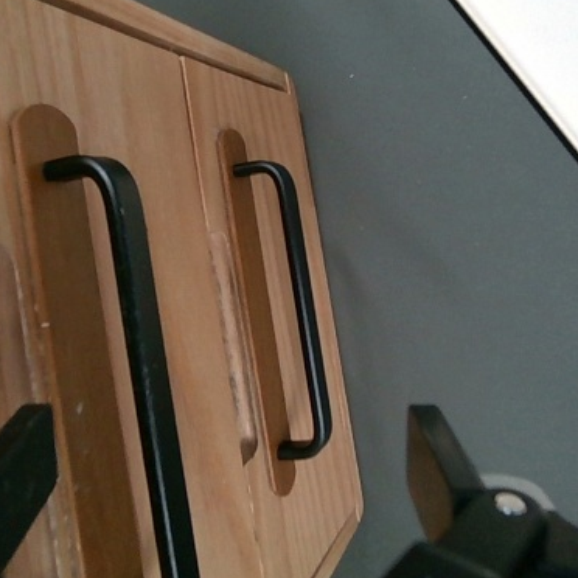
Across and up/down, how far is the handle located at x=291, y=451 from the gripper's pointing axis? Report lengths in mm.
Right: 25 mm, then down: 101 mm.

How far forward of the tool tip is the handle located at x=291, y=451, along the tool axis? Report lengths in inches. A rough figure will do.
6 in.

